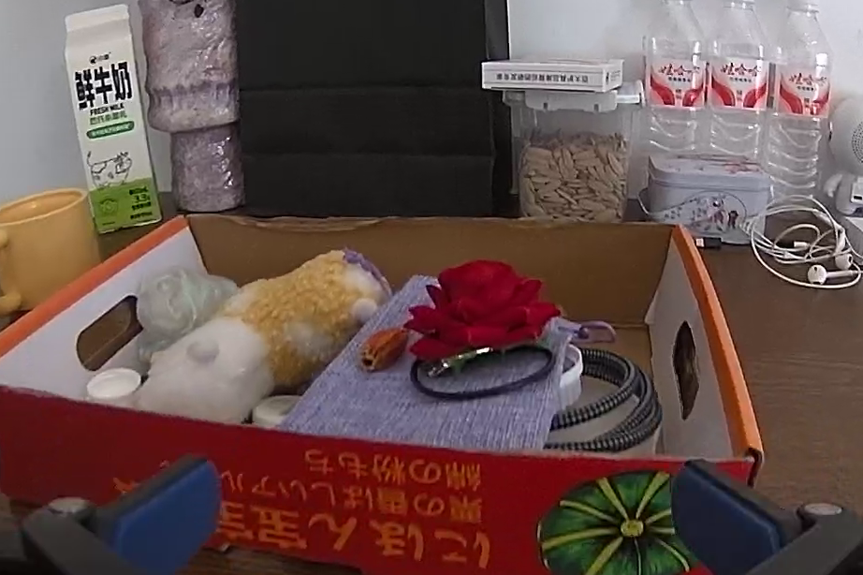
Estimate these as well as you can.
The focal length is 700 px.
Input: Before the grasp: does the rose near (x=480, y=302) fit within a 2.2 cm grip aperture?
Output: No.
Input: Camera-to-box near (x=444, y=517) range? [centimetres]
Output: 22.4
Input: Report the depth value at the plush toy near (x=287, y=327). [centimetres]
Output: 33.1
